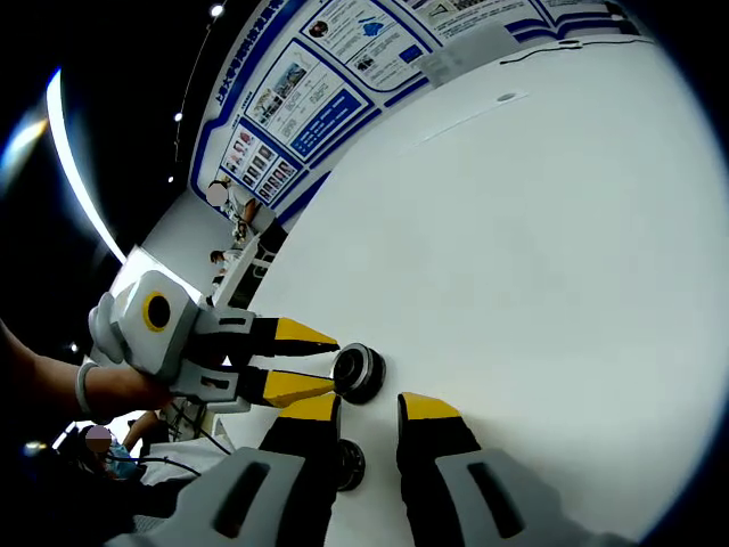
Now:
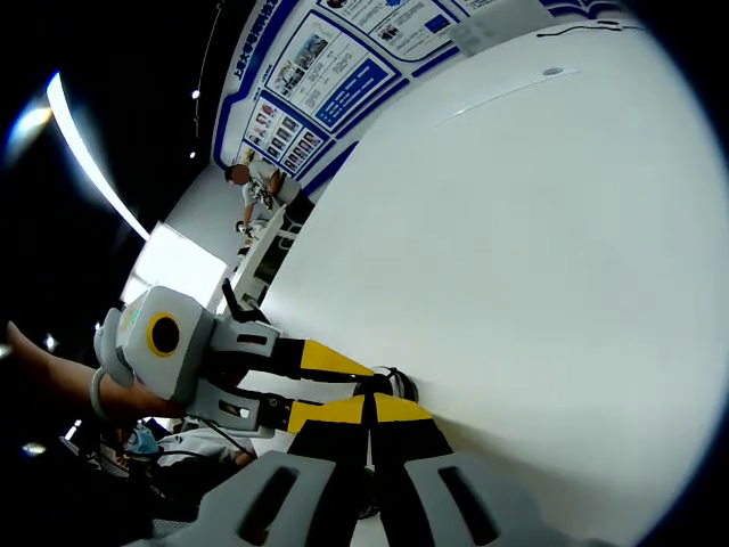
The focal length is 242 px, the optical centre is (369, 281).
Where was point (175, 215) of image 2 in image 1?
[152, 240]
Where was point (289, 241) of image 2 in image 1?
[263, 269]
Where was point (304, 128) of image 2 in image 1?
[279, 157]
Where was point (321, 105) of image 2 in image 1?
[297, 134]
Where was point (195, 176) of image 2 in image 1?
[172, 201]
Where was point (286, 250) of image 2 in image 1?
[260, 277]
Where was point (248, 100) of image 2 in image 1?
[227, 127]
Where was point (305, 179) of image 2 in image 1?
[279, 208]
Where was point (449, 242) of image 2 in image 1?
[408, 248]
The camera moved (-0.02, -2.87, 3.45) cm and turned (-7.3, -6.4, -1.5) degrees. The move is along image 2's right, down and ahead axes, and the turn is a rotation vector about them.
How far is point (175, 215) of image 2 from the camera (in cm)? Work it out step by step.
In image 1: (152, 240)
Lens distortion: too large to triangulate
Estimated depth ≈ 312.0 cm
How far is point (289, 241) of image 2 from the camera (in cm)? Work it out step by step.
In image 1: (263, 269)
Lens distortion: small
Without the rotation = (263, 269) rotated by (7.3, 6.4, 1.5) degrees = (293, 236)
Parallax in y = 236 - 241 = -5 px, too small to triangulate
Estimated depth ≈ 207.4 cm
